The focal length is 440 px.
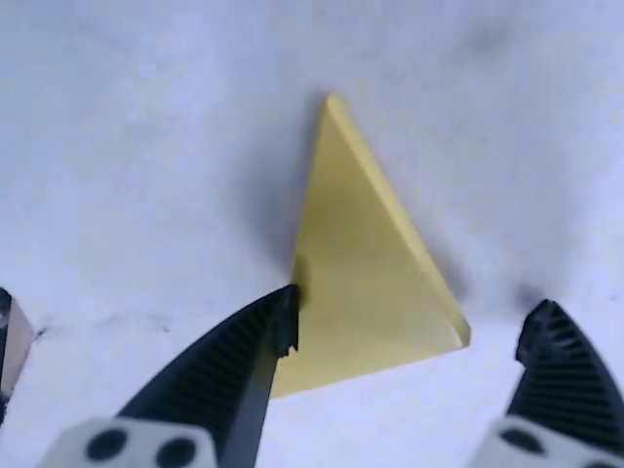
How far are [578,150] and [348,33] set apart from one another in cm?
5.6

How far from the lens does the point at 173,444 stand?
2.90 inches

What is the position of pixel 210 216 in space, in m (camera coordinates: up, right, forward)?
(0.005, -0.031, 0.121)

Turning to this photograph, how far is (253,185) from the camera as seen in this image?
0.115 m

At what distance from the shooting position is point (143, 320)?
5.65 inches

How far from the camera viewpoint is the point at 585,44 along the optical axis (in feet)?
0.288

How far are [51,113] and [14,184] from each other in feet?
0.092

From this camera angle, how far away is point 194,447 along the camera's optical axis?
74 millimetres

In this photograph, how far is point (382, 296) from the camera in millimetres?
124

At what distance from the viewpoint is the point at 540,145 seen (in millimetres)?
99

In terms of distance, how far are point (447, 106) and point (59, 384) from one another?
0.558 feet

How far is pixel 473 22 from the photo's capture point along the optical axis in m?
0.089

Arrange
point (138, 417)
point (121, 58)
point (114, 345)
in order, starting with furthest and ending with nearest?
point (114, 345)
point (121, 58)
point (138, 417)

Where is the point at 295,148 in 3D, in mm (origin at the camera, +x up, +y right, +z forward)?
(21, -7, 109)

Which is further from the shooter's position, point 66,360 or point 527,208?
point 66,360

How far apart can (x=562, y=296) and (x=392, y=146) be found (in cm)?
6.0

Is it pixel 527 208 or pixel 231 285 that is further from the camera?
pixel 231 285

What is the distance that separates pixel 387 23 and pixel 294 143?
3.4cm

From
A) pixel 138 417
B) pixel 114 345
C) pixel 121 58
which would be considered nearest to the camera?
pixel 138 417

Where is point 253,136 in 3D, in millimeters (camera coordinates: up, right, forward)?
(24, -17, 108)

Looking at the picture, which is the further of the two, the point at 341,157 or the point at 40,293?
the point at 40,293

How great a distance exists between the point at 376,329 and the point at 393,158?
0.171 feet

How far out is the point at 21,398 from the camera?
0.178 m
